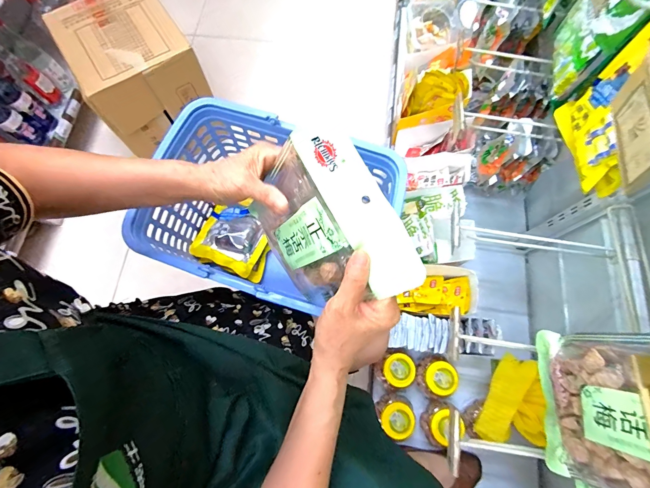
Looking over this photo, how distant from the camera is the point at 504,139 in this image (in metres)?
0.68

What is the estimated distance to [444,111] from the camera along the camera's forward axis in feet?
2.95

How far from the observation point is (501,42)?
79.8 centimetres

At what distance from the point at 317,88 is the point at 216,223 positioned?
1.44 metres

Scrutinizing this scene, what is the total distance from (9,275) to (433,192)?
0.86m

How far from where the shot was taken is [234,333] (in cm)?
49.1

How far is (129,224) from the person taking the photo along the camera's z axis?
48.1cm

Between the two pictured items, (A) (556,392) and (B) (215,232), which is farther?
(B) (215,232)

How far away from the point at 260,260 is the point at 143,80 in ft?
2.18

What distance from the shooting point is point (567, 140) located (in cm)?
48.8

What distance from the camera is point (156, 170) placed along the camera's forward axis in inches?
13.68

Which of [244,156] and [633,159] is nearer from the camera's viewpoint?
[633,159]

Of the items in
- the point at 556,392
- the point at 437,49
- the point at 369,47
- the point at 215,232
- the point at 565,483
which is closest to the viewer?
the point at 556,392

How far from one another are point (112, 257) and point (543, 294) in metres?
1.40

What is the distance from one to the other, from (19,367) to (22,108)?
124.7 centimetres

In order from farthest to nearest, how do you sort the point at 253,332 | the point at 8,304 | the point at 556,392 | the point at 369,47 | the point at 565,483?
the point at 369,47 → the point at 565,483 → the point at 253,332 → the point at 556,392 → the point at 8,304

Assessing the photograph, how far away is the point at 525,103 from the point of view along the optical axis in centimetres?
74.3

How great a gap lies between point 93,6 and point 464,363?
1491mm

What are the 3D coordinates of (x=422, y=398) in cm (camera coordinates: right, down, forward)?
(25.0, 39.5, 83.4)

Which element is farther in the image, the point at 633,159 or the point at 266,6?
the point at 266,6

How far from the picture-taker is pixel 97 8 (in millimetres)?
963

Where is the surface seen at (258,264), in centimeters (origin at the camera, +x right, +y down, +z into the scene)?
(-14.0, 4.3, 68.1)

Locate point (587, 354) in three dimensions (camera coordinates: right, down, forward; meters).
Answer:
(0.292, 0.123, 0.362)
